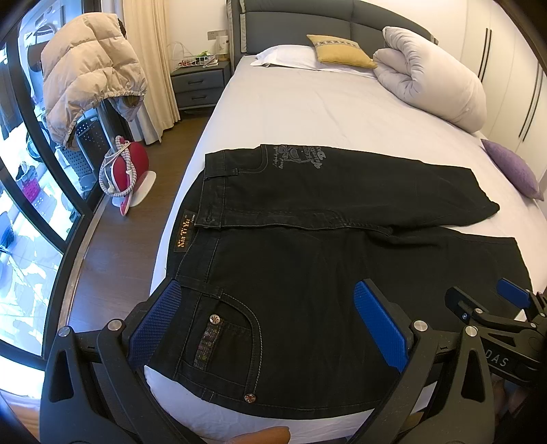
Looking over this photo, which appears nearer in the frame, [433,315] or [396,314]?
[396,314]

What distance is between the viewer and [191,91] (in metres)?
1.406

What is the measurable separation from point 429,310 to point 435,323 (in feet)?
0.054

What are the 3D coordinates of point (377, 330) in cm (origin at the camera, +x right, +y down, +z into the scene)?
(5.0, 4.9, 7.8)

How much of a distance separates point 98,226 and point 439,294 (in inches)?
59.58

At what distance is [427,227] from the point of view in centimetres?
23.2

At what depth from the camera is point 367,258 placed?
0.661 ft

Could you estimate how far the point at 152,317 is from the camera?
0.077 m

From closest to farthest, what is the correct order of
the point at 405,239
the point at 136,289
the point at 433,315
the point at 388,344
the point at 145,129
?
the point at 388,344, the point at 433,315, the point at 405,239, the point at 136,289, the point at 145,129

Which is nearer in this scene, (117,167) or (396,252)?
(396,252)

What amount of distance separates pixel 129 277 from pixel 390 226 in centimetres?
105.4

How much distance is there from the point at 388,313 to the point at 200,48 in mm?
2156

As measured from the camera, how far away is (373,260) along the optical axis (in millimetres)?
201

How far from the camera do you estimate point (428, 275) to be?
188mm

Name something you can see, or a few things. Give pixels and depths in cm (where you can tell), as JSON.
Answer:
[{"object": "white pillow", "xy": [287, 58]}, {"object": "white bed", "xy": [325, 109]}, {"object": "beige puffer jacket", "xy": [89, 85]}, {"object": "nightstand", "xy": [198, 82], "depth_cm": 134.1}, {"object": "yellow cushion", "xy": [342, 51]}, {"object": "rolled white duvet", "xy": [434, 75]}]

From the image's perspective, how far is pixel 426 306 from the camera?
0.162 metres

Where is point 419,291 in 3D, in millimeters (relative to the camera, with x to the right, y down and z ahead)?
(163, 74, 175)

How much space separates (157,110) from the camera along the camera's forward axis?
130.3cm
